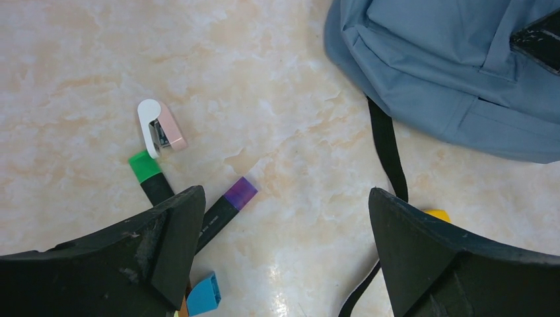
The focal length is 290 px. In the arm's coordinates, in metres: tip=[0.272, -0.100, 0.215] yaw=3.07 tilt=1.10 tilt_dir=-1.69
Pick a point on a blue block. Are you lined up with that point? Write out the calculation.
Blue block: at (205, 295)
Going straight down, the gripper lands at: (269, 211)
Error right in the picture ≈ -0.067 m
Error up in the picture ≈ -0.086 m
Picture right, in the arm's axes = (cos(yaw), sin(yaw)) = (cos(3.07), sin(3.07)) = (-0.997, 0.072)
Picture up, in the arm's axes = (-sin(yaw), cos(yaw)) = (-0.072, -0.997)
Move = error right · picture right + error up · picture up = -0.067 · (-0.997, 0.072) + (-0.086) · (-0.072, -0.997) = (0.073, 0.081) m
New position = tip + move = (0.272, -0.100) + (0.073, 0.081) = (0.345, -0.019) m
Length of the move = √(0.073² + 0.081²) = 0.109 m
Lined up (within 0.02 m)? 0.109 ≥ 0.02, so no
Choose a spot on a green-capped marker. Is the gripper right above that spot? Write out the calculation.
Green-capped marker: at (146, 168)
Going straight down, the gripper lands at: (269, 211)
Error right in the picture ≈ -0.140 m
Error up in the picture ≈ 0.047 m
Picture right, in the arm's axes = (cos(yaw), sin(yaw)) = (cos(3.07), sin(3.07)) = (-0.997, 0.072)
Picture up, in the arm's axes = (-sin(yaw), cos(yaw)) = (-0.072, -0.997)
Move = error right · picture right + error up · picture up = -0.140 · (-0.997, 0.072) + 0.047 · (-0.072, -0.997) = (0.136, -0.057) m
New position = tip + move = (0.272, -0.100) + (0.136, -0.057) = (0.408, -0.157) m
Length of the move = √(0.136² + (-0.057)²) = 0.147 m
Lined up (within 0.02 m)? 0.147 ≥ 0.02, so no
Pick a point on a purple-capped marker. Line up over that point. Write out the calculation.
Purple-capped marker: at (237, 193)
Going straight down, the gripper lands at: (269, 211)
Error right in the picture ≈ -0.038 m
Error up in the picture ≈ 0.020 m
Picture right, in the arm's axes = (cos(yaw), sin(yaw)) = (cos(3.07), sin(3.07)) = (-0.997, 0.072)
Picture up, in the arm's axes = (-sin(yaw), cos(yaw)) = (-0.072, -0.997)
Move = error right · picture right + error up · picture up = -0.038 · (-0.997, 0.072) + 0.020 · (-0.072, -0.997) = (0.036, -0.023) m
New position = tip + move = (0.272, -0.100) + (0.036, -0.023) = (0.308, -0.123) m
Length of the move = √(0.036² + (-0.023)²) = 0.043 m
Already lined up (within 0.02 m)? 0.043 ≥ 0.02, so no
